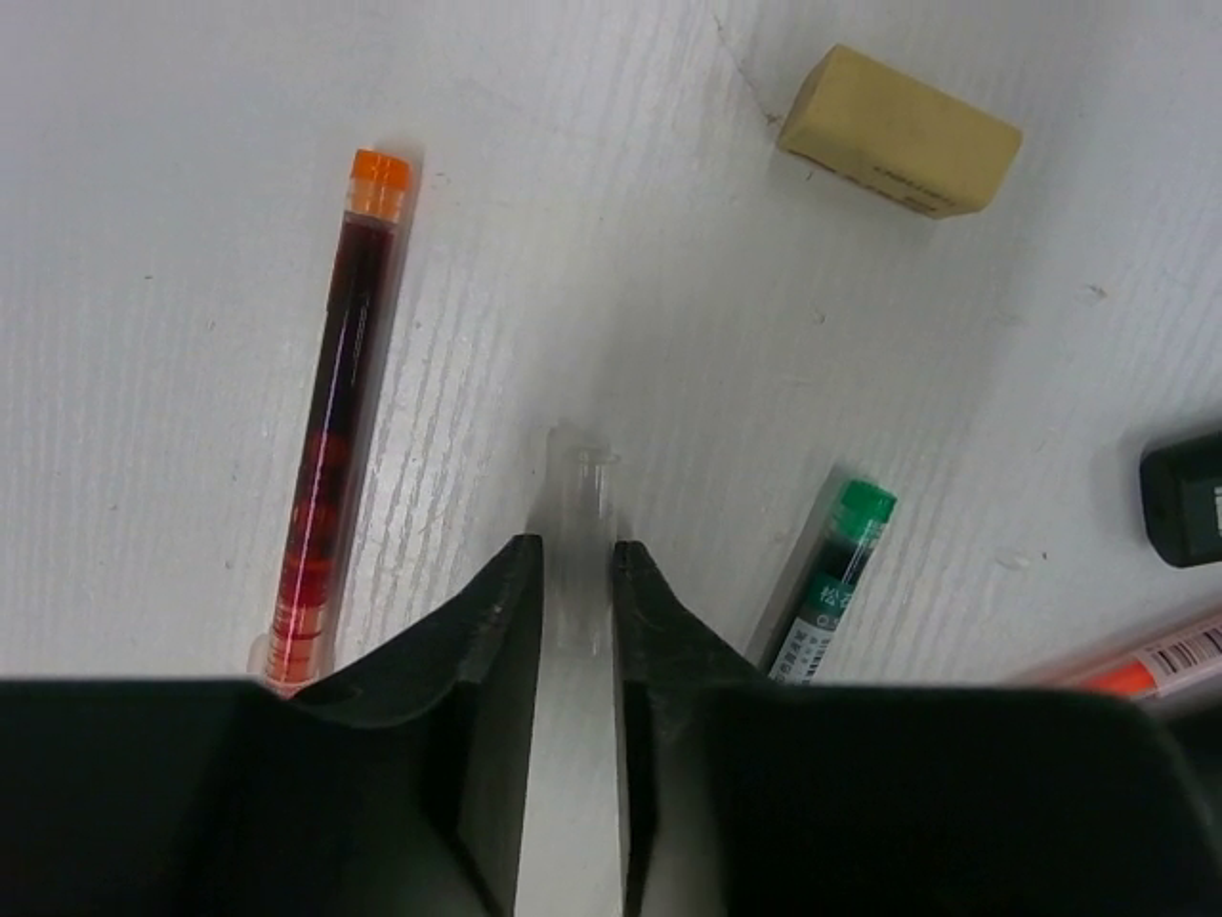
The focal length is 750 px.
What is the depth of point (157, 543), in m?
0.150
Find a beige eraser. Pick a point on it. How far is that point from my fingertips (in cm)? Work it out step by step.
Where the fingertips would meet: pixel (575, 555), depth ~ 14.9 cm
Beige eraser: pixel (867, 123), depth ~ 11.2 cm
Ahead = object depth - fingertip depth = 11.2 - 14.9 = -3.7 cm
Right of the fingertips ~ 4.5 cm
Down from the fingertips ~ -6.9 cm
Distance = sqrt(ahead**2 + right**2 + down**2) = sqrt((-3.7)**2 + 4.5**2 + (-6.9)**2) = 9.0 cm
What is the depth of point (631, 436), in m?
0.144
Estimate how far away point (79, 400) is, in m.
0.143
